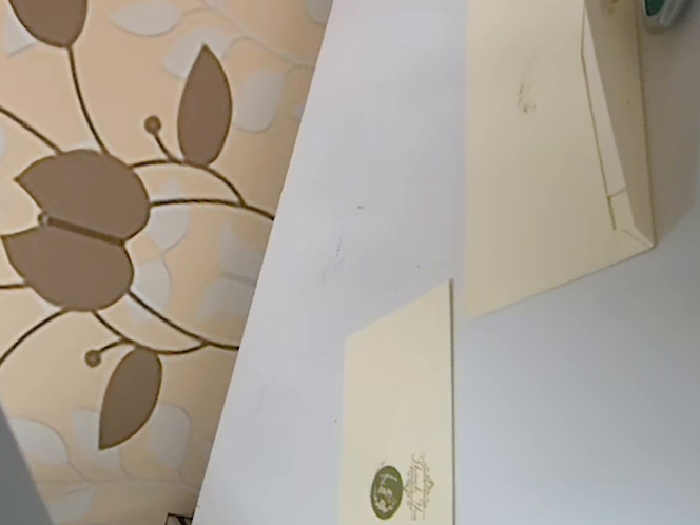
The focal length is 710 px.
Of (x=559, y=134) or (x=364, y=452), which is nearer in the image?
(x=559, y=134)

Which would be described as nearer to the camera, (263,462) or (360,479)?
(360,479)

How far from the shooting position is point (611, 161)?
1.150 feet

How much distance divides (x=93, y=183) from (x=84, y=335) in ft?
0.480

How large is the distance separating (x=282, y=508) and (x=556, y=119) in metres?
0.315

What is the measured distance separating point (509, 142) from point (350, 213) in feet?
0.547

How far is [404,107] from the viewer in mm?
546

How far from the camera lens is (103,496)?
28.08 inches

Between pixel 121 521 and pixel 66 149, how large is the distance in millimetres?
379

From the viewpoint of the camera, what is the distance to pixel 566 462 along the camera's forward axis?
0.342 metres

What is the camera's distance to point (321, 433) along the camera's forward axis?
1.715ft

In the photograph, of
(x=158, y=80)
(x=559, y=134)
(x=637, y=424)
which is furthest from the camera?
(x=158, y=80)

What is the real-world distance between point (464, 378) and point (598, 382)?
8.3 centimetres

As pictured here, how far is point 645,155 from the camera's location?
352mm

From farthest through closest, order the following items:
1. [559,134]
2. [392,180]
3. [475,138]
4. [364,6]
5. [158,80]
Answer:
[158,80] > [364,6] > [392,180] > [475,138] > [559,134]

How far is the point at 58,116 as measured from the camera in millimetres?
662

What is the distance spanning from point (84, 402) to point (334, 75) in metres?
0.387

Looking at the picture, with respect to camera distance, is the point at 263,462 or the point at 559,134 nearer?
the point at 559,134

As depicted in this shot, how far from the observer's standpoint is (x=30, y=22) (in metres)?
0.642

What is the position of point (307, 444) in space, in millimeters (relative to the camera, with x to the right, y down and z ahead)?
(-35, 129, 538)

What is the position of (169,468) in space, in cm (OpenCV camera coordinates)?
(-19.8, 21.3, 74.6)

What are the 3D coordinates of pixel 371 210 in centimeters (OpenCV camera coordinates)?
(0.9, -3.3, 54.9)

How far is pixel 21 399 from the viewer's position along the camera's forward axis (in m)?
0.662
